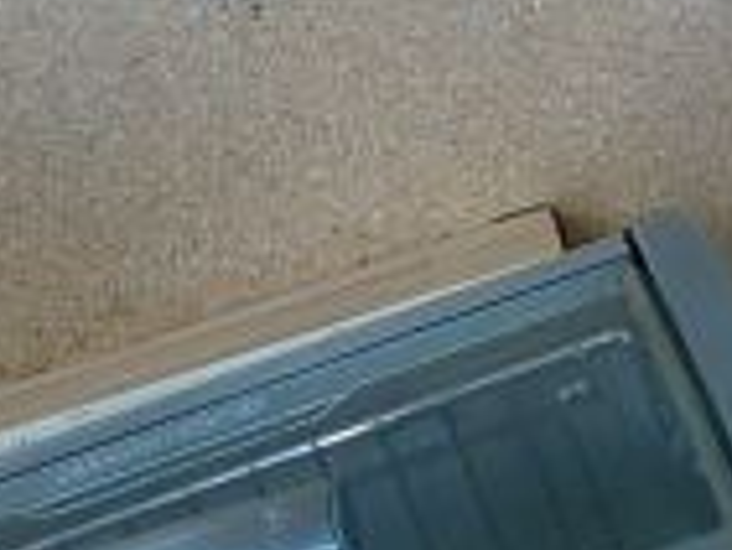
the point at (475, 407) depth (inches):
16.5
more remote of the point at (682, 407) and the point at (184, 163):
point at (184, 163)
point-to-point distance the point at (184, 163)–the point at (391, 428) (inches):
6.2
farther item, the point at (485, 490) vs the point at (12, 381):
point at (12, 381)
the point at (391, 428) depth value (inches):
16.7
